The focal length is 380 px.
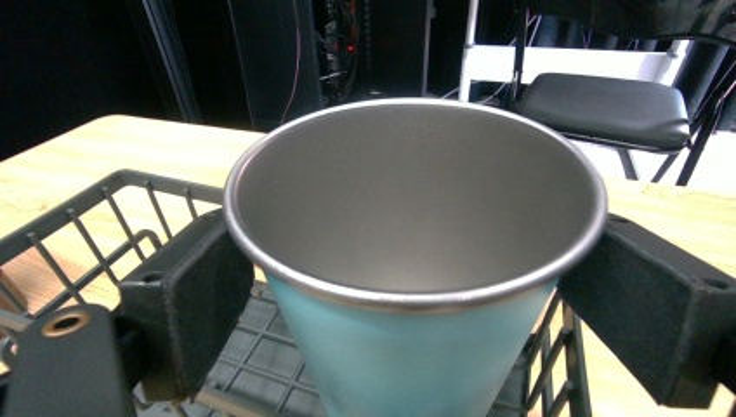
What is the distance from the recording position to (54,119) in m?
1.076

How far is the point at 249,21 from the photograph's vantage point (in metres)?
1.301

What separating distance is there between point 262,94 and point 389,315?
5.008 ft

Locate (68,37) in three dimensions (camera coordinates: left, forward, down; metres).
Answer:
(0.862, 1.082, -0.498)

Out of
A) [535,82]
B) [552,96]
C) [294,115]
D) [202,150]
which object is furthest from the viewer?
[294,115]

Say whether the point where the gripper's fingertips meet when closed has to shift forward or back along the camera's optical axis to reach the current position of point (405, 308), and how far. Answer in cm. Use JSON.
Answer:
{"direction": "back", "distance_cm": 6.1}

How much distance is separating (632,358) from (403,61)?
5.379 feet

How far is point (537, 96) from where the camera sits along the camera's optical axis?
96.1cm

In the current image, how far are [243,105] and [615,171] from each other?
1.434 m

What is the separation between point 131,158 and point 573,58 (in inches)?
64.34

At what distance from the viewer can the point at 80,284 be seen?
7.76 inches

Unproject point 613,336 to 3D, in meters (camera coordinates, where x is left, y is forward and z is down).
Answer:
(-0.051, 0.077, 0.026)

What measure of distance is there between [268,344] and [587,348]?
18.5cm

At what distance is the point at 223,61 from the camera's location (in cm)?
136.0

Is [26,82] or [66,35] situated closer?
[26,82]

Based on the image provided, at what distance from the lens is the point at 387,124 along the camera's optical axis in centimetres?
11.5

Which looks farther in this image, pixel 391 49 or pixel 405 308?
pixel 391 49

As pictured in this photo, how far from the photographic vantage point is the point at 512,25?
1696 millimetres

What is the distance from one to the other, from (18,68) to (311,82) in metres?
0.857

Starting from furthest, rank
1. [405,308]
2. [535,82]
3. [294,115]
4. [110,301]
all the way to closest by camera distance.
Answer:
[294,115], [535,82], [110,301], [405,308]

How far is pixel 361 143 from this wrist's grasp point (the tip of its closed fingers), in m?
0.030

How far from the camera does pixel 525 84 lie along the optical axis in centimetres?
162.9

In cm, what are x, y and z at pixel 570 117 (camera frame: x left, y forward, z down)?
(-46.9, 86.2, -21.2)

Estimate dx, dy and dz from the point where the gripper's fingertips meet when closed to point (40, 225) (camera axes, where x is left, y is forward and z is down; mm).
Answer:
(159, 60, -1)

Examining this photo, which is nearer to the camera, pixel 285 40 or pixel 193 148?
pixel 193 148

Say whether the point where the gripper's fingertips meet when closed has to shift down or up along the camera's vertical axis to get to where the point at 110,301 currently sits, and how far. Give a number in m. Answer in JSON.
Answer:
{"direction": "down", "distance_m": 0.057}

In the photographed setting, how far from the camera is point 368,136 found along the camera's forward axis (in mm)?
115
